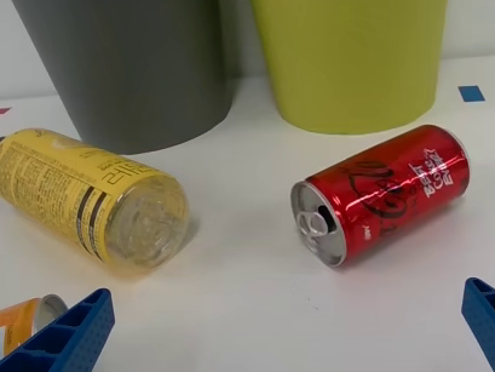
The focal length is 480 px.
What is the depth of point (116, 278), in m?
0.295
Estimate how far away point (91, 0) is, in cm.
35.9
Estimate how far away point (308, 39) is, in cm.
38.1
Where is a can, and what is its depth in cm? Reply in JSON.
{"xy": [381, 190], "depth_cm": 26.5}
